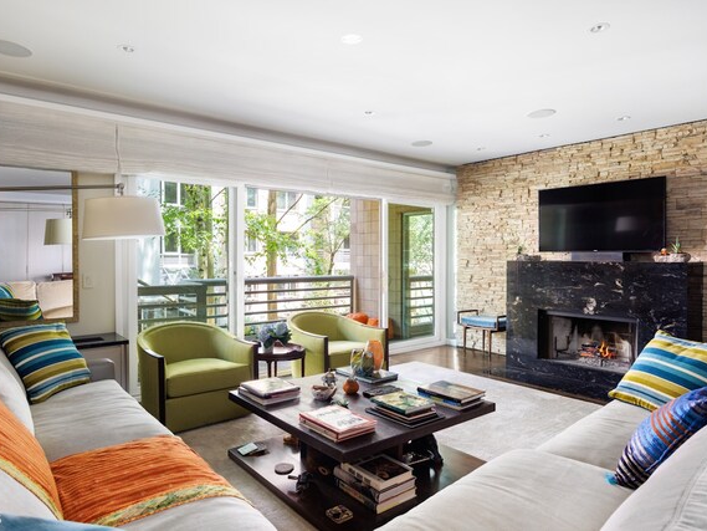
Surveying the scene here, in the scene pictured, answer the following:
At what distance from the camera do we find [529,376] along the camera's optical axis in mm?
4910

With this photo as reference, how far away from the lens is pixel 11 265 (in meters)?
3.37

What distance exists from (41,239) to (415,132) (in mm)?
3418

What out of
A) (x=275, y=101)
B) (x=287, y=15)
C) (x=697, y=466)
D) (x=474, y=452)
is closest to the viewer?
(x=697, y=466)

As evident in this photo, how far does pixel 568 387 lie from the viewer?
4547 millimetres

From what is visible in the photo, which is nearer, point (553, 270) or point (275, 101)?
point (275, 101)

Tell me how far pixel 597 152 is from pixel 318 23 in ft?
12.3

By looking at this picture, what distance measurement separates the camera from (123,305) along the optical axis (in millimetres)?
3870

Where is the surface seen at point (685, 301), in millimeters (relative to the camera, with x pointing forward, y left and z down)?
(4077, -2801, 305)

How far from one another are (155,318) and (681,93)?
4.63 metres

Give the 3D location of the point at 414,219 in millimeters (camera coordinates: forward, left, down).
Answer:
(6391, -814, -617)

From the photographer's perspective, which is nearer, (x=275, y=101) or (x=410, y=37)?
(x=410, y=37)

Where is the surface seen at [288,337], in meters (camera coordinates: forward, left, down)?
(4.09, 0.56, 0.62)

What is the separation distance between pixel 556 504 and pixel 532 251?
443 centimetres

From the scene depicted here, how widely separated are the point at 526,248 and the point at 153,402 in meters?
4.35

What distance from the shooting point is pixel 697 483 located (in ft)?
3.30

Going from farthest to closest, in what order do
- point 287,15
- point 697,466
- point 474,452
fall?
point 474,452
point 287,15
point 697,466

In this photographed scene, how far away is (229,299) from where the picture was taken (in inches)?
178

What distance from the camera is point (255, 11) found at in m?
2.43

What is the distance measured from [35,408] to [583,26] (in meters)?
3.60

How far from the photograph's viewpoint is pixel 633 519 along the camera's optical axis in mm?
994

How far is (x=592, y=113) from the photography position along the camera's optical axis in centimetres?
418
